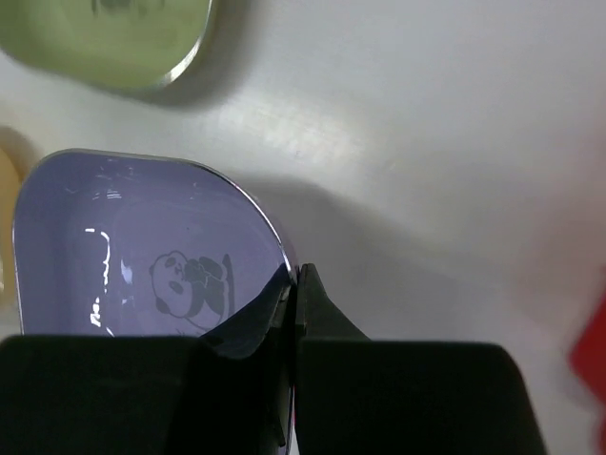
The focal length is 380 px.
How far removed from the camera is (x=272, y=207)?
0.228 m

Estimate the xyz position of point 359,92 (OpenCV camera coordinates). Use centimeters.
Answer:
(3.2, -7.6, 20.8)

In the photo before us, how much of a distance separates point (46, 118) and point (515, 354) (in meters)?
0.331

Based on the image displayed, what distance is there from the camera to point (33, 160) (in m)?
0.256

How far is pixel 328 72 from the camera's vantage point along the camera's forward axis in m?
0.210

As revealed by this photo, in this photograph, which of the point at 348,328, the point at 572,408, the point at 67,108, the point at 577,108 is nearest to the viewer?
the point at 348,328

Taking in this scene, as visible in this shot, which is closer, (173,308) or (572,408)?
(173,308)

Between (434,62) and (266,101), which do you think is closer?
(434,62)

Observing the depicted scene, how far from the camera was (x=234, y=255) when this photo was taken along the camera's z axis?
176mm

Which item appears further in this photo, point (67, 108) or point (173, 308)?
point (67, 108)

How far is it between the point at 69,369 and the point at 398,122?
0.202 metres

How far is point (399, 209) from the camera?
0.213 meters

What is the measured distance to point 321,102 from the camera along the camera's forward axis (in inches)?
8.40

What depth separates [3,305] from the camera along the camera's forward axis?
27.4 cm

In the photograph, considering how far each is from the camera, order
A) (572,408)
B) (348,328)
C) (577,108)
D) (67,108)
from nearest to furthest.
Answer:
(348,328)
(577,108)
(572,408)
(67,108)

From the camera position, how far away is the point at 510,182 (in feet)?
0.656

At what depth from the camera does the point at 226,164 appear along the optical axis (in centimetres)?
23.0

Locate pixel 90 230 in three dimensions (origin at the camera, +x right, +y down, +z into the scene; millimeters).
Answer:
(-106, 1, 188)

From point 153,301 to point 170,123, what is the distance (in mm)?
110

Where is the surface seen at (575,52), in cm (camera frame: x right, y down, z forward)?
(14.0, -8.9, 18.5)

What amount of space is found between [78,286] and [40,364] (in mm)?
189

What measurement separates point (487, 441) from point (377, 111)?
7.86 inches

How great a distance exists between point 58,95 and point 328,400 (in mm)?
287
